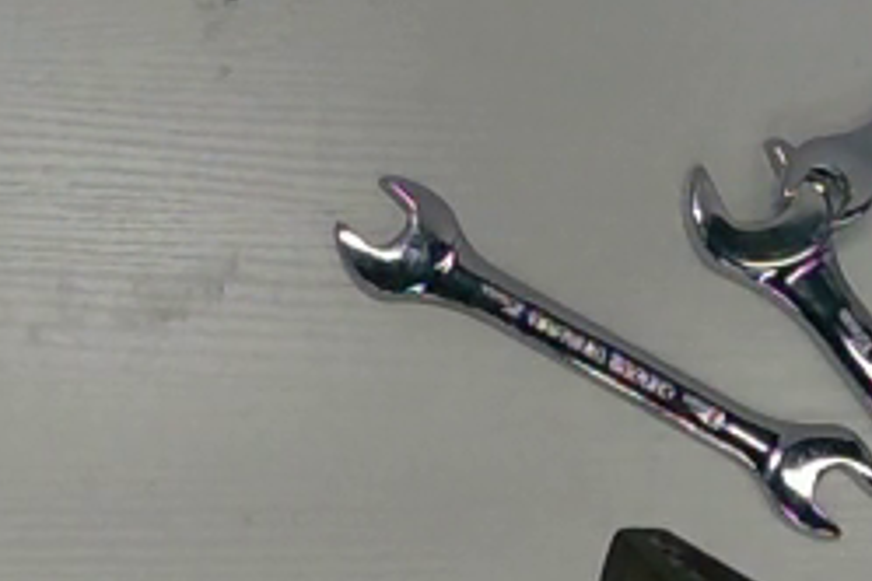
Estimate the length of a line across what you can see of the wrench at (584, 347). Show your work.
Real size ~ 12.6 cm
Opposite edges: (398, 240), (816, 481)
Apparent size = sqrt((816 - 398)**2 + (481 - 240)**2) = 482 px
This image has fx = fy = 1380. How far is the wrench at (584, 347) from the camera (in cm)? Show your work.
Distance = focal length * real size / apparent size = 1380 * 12.6 / 482 = 36.1 cm
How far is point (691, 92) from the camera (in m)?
0.370
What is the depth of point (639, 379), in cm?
36.0
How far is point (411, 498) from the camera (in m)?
0.361
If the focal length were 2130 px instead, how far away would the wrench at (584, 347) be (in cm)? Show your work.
Distance = focal length * real size / apparent size = 2130 * 12.6 / 482 = 55.7 cm
